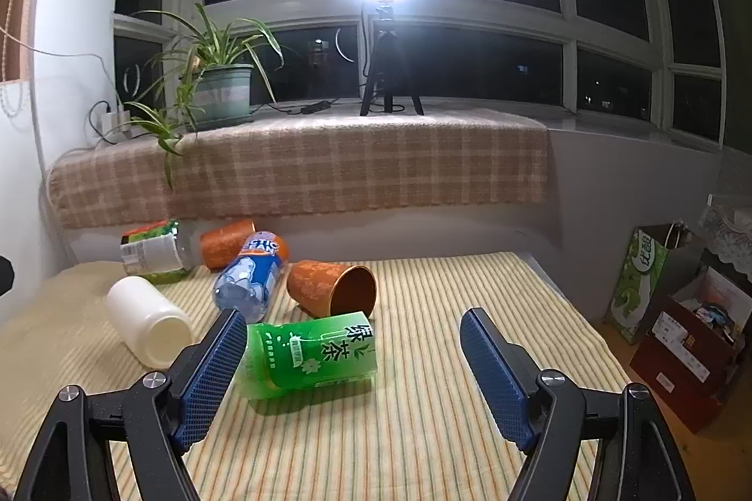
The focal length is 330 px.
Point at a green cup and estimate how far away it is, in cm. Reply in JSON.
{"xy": [315, 353], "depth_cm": 24.0}
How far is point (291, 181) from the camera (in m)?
0.464
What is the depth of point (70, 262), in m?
0.506
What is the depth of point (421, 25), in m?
1.047
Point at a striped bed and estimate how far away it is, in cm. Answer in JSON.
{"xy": [414, 457], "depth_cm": 19.4}
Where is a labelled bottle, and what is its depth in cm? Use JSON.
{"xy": [154, 251], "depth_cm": 39.4}
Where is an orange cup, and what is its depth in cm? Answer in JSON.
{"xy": [332, 288], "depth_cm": 30.6}
